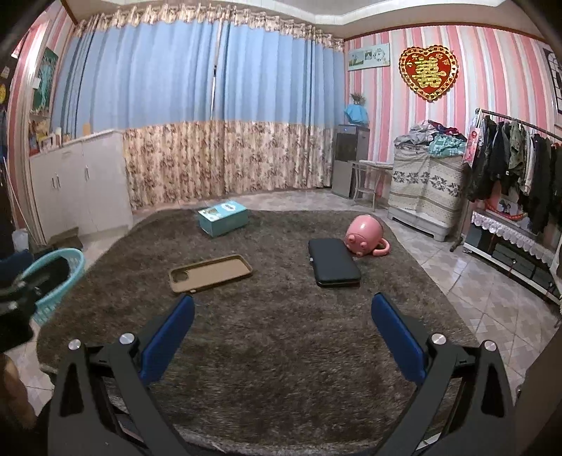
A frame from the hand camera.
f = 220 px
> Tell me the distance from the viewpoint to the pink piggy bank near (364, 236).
approx. 0.430 m
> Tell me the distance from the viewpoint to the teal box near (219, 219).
approx. 0.495 m
